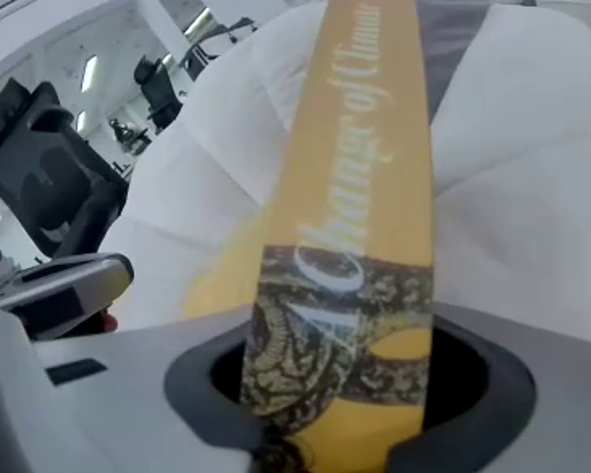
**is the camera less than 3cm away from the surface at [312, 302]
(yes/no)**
no

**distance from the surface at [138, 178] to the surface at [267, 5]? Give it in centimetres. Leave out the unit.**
348.4

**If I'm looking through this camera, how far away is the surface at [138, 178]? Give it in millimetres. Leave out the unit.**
556

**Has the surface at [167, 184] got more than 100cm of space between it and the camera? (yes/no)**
no

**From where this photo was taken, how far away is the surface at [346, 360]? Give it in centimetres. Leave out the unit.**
6.9

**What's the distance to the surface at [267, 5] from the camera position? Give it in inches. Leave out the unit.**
96.9

